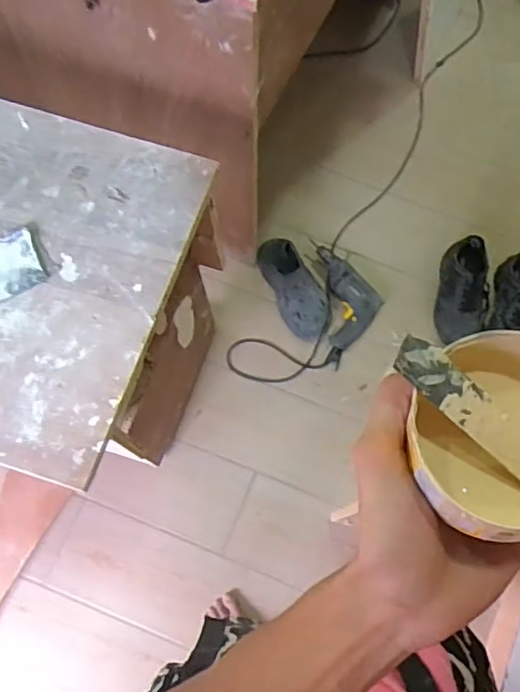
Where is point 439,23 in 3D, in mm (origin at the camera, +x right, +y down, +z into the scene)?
(485, -865, 1674)

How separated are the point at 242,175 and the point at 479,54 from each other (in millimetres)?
876

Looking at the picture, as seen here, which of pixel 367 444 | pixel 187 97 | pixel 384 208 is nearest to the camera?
pixel 367 444

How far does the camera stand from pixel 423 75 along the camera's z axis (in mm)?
1663

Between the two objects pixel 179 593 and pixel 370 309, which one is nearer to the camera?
pixel 179 593

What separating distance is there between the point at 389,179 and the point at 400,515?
146.7 cm

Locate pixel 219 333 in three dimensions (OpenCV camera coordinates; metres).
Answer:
(-0.096, -0.026, 1.445)

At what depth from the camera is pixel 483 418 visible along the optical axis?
257mm

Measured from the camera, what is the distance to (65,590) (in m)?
1.21

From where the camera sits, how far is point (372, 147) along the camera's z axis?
1.64 metres

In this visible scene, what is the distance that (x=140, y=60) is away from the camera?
101.9 centimetres

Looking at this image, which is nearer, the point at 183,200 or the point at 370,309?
the point at 183,200

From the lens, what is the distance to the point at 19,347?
771 millimetres

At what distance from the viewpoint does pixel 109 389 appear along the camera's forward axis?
2.400 ft

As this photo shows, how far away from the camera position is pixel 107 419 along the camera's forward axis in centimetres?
72.4

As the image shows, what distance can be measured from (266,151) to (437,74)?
521 millimetres

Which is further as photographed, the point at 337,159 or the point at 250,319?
the point at 337,159

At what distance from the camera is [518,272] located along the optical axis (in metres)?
1.42

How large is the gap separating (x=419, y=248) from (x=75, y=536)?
105.2 centimetres

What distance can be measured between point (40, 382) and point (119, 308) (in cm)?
13.5

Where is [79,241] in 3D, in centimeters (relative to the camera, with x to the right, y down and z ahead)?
(-24.0, -13.7, 81.9)

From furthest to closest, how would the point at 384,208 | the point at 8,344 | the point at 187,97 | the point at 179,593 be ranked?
the point at 384,208 > the point at 179,593 > the point at 187,97 > the point at 8,344

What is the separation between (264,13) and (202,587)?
105.5 cm
